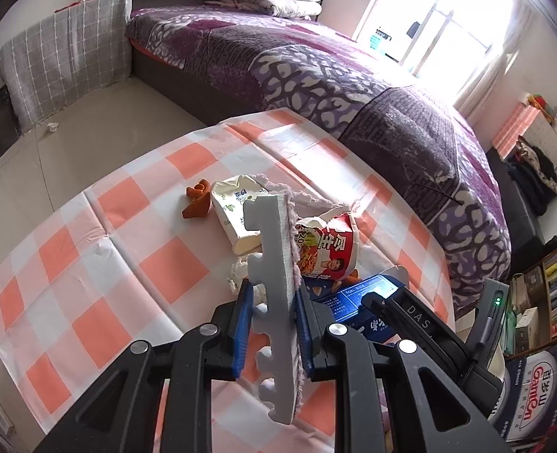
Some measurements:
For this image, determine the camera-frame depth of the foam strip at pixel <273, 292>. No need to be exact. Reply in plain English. 11 centimetres or so.
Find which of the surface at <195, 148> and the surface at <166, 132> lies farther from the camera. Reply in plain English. That would be the surface at <166, 132>.
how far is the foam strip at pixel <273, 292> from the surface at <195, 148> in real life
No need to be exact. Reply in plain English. ~27 centimetres
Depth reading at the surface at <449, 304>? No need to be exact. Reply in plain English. Roughly 32 centimetres.
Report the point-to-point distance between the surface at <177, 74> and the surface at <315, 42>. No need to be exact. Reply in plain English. They're about 52 centimetres apart.
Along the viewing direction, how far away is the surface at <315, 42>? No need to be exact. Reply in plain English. The depth is 65 centimetres.
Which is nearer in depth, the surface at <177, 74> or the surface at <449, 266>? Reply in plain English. Looks like the surface at <449, 266>.
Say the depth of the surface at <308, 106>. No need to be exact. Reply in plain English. Depth: 45 centimetres.
